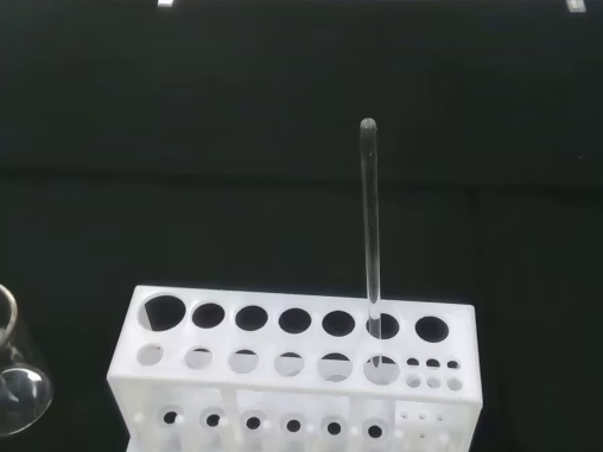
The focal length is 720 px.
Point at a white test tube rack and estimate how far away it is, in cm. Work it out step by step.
Pixel: (300, 394)
Endpoints: (110, 385), (481, 406)
Span in the image = sqrt((481 - 110)^2 + (406 - 385)^2) = 372 px
Physical span ≈ 22.6 cm
Distance from the camera = focal length * physical span / span in the image = 720 * 22.6 / 372 = 43.7 cm
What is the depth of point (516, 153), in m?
0.705
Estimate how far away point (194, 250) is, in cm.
62.5
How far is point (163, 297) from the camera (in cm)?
49.4
